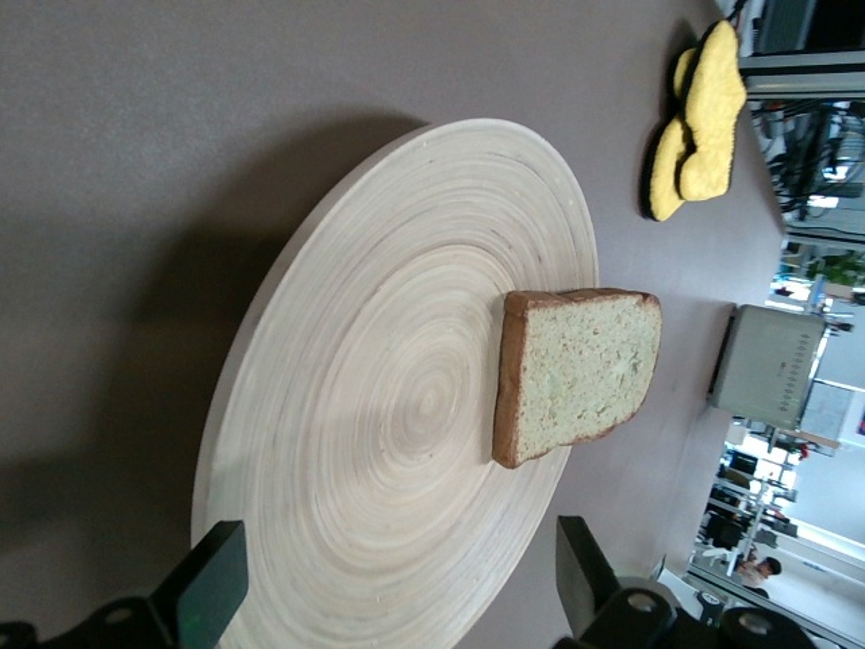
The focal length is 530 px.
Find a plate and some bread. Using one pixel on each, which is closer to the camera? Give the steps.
Plate: at (365, 406), depth: about 25.3 cm
Bread: at (581, 372), depth: about 35.6 cm
Depths: 25.3 < 35.6
Closer: plate
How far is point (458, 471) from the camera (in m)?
0.336
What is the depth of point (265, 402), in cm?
18.0
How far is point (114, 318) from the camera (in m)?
0.166
